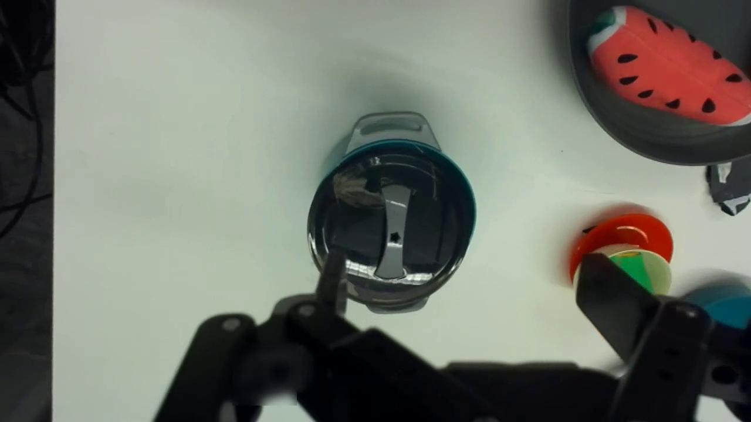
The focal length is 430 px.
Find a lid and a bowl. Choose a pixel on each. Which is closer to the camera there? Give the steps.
Lid: at (358, 223), depth ≈ 29.3 cm
Bowl: at (657, 228), depth ≈ 40.3 cm
Depths: 29.3 < 40.3
Answer: lid
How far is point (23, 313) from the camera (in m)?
1.43
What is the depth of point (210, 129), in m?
0.35
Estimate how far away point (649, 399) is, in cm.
7.6
